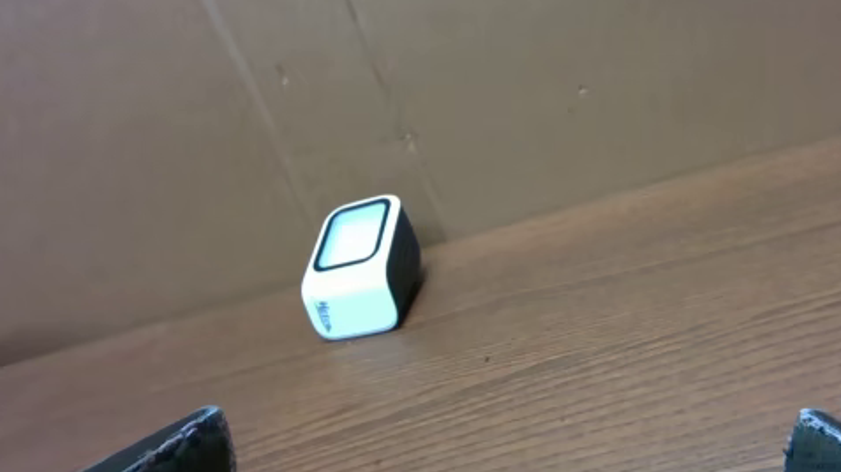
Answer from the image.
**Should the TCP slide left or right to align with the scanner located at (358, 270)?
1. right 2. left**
2. left

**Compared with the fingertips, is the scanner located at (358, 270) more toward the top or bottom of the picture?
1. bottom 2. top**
2. top

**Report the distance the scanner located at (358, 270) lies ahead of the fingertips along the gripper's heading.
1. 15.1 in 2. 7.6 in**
1. 15.1 in

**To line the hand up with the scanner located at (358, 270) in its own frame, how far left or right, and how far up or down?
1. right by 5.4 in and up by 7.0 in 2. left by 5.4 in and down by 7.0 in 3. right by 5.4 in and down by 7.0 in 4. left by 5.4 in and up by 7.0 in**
2. left by 5.4 in and down by 7.0 in

